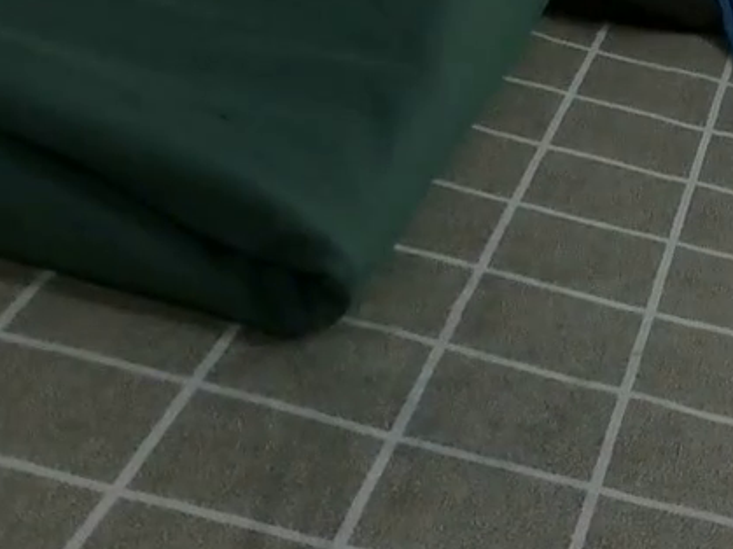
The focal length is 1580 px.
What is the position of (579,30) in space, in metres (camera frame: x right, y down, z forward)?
(0.076, -0.089, 0.572)

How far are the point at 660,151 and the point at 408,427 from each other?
174 mm

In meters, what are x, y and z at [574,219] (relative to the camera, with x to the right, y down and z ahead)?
(0.059, -0.016, 0.455)

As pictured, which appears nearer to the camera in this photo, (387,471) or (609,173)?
(387,471)

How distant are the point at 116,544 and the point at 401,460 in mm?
65

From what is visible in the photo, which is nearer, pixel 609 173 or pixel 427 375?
pixel 427 375

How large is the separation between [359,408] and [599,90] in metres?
0.205

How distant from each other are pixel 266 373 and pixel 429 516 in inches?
2.32

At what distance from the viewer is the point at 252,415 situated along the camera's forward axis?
14.36 inches

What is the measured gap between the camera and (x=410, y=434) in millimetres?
364

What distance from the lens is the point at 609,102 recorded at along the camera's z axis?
526 millimetres

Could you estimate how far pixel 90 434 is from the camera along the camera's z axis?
0.354m

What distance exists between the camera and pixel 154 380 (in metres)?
0.372

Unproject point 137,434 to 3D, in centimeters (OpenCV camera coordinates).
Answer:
(-4.9, 3.5, 35.5)

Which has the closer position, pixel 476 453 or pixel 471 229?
pixel 476 453

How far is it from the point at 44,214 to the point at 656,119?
215mm

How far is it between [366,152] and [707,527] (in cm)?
13.0

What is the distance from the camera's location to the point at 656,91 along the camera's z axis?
1.766 ft

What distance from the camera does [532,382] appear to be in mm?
386

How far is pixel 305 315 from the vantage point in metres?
0.385

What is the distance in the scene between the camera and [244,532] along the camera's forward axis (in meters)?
0.332
